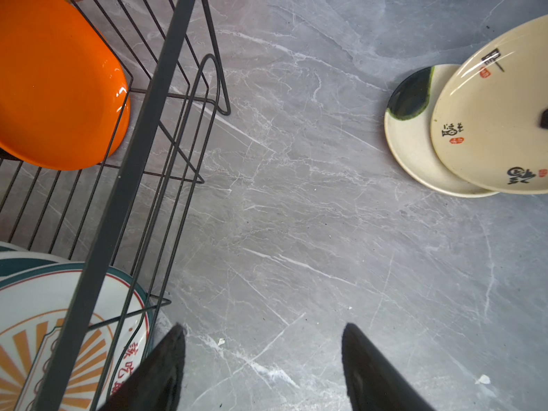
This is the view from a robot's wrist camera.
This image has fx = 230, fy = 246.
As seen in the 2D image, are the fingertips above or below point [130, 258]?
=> below
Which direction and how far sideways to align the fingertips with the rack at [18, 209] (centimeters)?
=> 31.1 cm to the left
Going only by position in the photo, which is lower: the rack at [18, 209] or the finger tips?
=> the finger tips
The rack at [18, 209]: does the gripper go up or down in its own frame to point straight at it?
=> down
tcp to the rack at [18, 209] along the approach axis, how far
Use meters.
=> about 0.208 m
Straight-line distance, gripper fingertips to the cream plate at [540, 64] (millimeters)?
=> about 349 mm
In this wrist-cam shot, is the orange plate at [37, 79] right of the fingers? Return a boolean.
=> false
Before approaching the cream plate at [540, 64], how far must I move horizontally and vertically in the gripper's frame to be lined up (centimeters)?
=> 27.1 cm to the right, 10.0 cm up
